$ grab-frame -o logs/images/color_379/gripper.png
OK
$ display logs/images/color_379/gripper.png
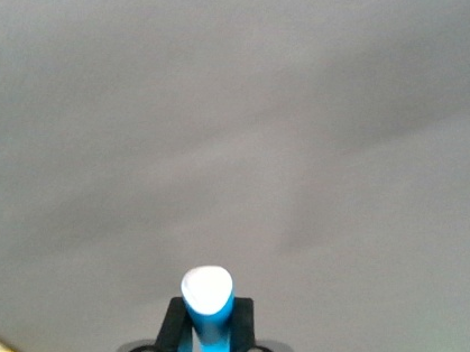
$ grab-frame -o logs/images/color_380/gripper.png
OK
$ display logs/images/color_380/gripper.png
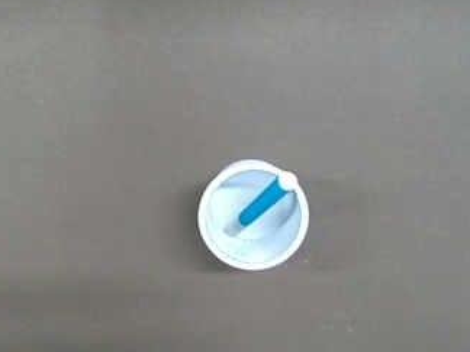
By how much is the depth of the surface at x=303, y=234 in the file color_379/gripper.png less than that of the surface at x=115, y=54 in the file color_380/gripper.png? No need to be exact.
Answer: 24 cm
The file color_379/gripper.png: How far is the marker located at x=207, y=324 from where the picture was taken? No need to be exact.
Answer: 13 cm
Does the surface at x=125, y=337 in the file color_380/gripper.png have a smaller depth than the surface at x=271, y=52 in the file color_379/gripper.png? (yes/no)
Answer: No
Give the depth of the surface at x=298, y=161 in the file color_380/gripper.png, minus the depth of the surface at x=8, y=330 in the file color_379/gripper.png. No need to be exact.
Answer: 23 cm
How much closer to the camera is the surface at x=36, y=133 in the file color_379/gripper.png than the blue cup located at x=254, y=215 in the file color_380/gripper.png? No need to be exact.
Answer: 26 cm
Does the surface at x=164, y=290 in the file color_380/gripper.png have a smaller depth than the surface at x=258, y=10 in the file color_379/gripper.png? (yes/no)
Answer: No
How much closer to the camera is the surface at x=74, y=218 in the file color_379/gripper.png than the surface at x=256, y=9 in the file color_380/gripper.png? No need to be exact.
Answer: 27 cm
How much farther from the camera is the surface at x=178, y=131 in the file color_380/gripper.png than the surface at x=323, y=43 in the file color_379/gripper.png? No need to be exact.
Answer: 33 cm
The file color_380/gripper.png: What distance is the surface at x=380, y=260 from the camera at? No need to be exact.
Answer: 58 cm
